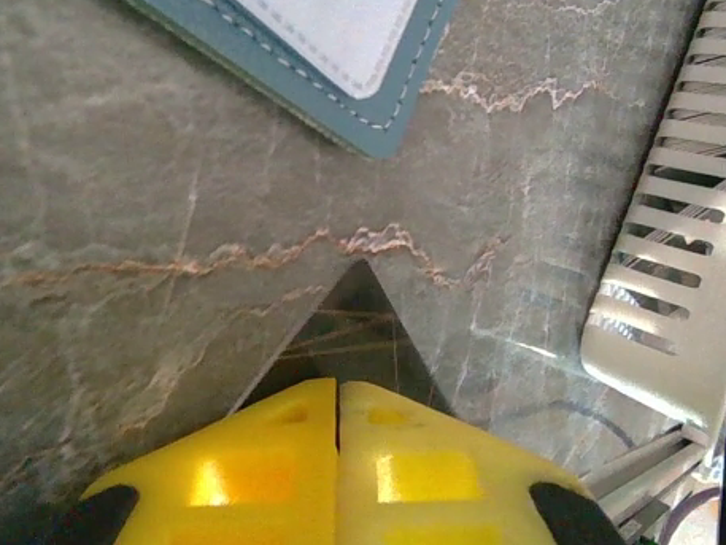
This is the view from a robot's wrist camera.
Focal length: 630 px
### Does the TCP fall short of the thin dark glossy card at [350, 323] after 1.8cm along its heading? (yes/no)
No

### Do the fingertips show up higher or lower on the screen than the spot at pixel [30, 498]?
Higher

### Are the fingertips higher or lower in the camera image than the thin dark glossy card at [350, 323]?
Lower

